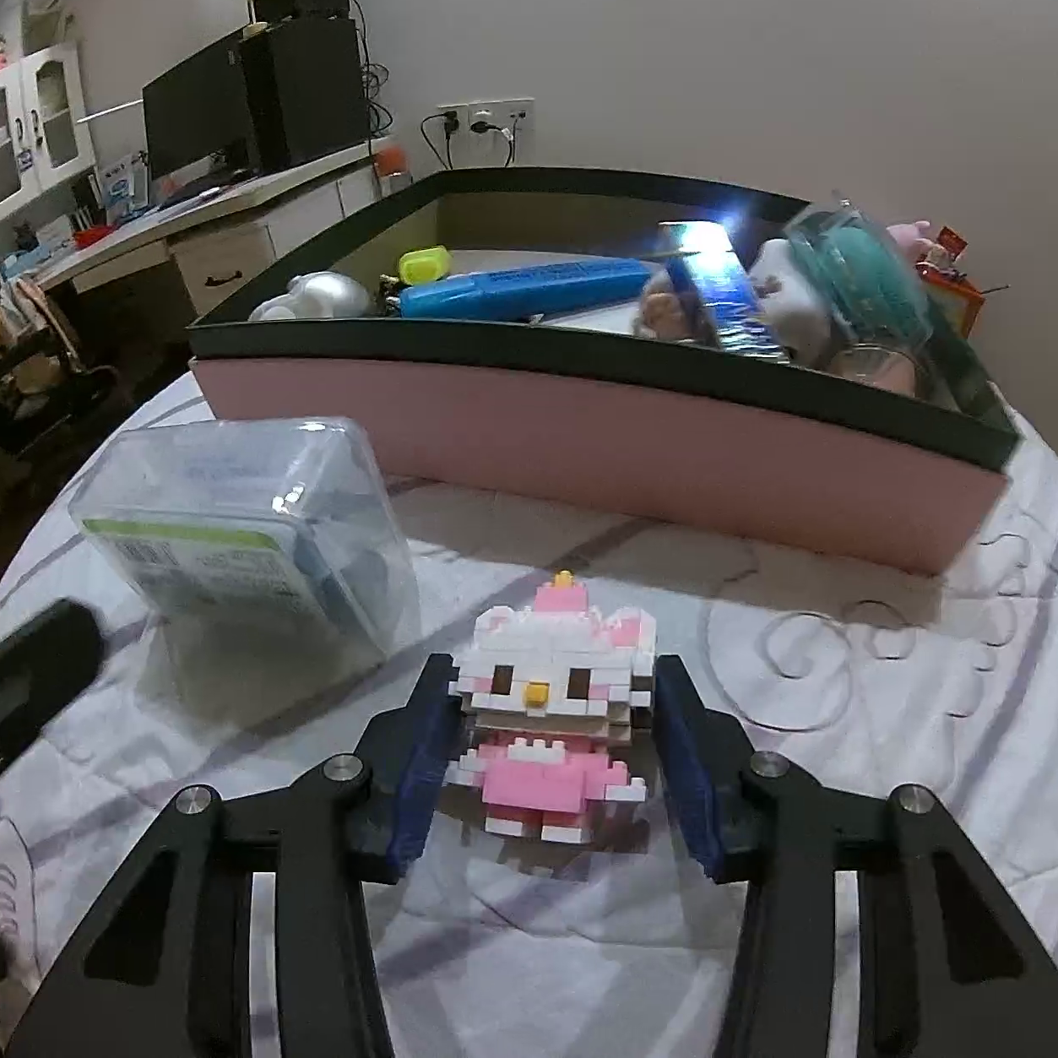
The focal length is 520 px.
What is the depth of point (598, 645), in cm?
10.2
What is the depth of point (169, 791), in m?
0.098
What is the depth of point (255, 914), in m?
0.081
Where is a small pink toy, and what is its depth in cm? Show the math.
Location: (554, 678)
Edge pixels: (460, 697), (631, 713)
Size in pixels = √((631 − 460)² + (713 − 697)²) = 172 px
Real size ≈ 3.4 cm
Distance from the camera = focal length × real size ÷ size in pixels = 520 × 3.4 ÷ 172 = 10.3 cm
